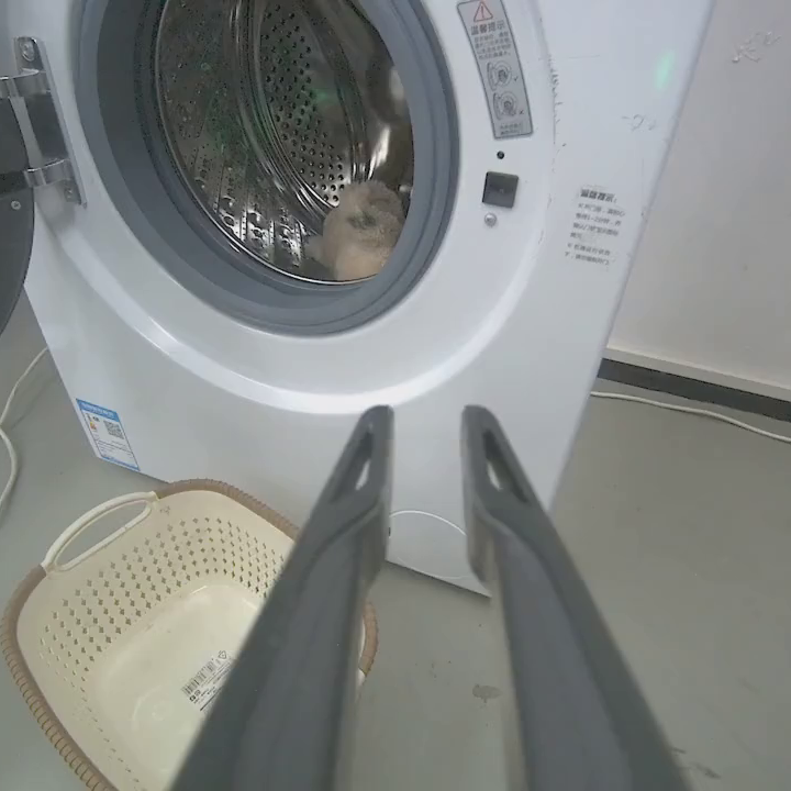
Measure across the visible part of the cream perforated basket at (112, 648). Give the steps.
True size ≈ 26.1 cm
Opposite edges: (59, 751), (199, 480)
Apparent size = √((199 − 59)² + (751 − 480)²) = 305 px
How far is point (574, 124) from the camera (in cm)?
32.0
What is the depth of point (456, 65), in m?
0.341
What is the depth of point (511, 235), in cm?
39.0
